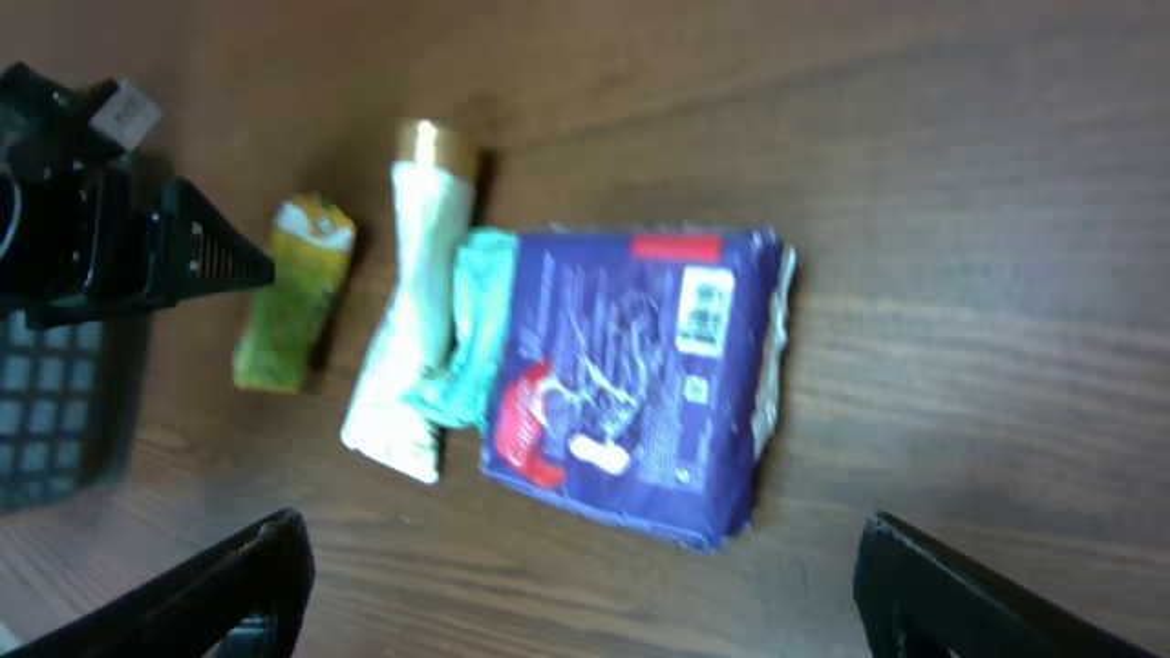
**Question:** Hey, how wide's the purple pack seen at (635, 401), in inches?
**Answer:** Close to 5in.

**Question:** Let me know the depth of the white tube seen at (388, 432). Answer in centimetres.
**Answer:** I'd estimate 37cm.

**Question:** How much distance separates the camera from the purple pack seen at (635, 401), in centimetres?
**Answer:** Depth: 24cm.

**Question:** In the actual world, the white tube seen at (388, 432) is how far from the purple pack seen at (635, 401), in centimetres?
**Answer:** ~19cm

